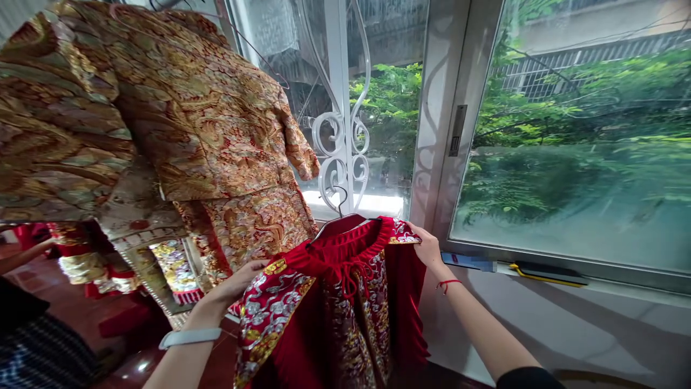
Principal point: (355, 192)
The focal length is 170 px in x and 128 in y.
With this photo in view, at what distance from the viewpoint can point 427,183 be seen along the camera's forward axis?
0.610 metres

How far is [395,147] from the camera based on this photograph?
2953 millimetres

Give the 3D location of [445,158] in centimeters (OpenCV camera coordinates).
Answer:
(29.0, -14.5, 55.6)

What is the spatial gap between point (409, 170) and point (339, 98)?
16.08 inches

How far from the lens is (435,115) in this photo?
512 mm

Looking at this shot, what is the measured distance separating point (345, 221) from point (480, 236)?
1.910 feet

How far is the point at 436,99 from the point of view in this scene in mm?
491

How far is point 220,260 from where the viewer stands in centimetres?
46.3

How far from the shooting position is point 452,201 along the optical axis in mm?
612

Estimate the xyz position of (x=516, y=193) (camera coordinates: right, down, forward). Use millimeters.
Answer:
(1867, 9, 1995)

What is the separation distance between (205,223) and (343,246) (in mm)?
352

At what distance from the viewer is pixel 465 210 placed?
2.062 metres

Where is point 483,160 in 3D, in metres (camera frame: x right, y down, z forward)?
(1.825, -0.603, 2.457)

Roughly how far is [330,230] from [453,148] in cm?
49.3

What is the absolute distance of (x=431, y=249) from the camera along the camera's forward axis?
1.365ft

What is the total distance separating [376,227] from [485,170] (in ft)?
8.567

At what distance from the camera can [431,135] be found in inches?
21.28

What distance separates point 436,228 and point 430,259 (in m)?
0.298
